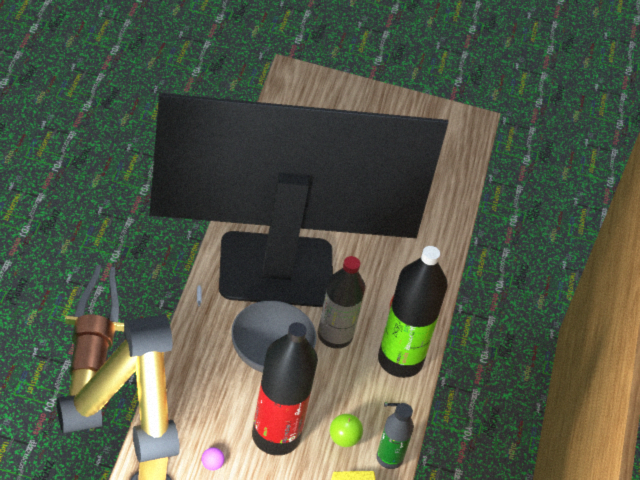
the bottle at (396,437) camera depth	9 ft
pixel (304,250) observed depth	10 ft
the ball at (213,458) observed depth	9 ft
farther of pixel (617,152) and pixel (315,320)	pixel (617,152)
